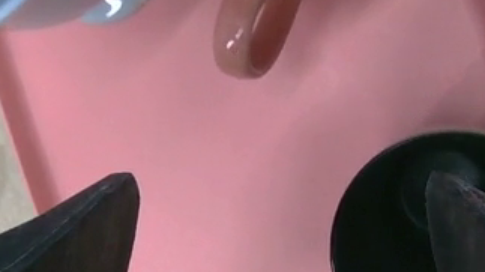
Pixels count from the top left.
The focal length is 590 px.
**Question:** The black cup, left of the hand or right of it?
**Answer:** right

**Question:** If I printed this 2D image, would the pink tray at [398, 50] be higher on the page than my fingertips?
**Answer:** yes

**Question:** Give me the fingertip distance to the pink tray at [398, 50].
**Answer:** 0.113 m

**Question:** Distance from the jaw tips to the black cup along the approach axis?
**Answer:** 0.006 m

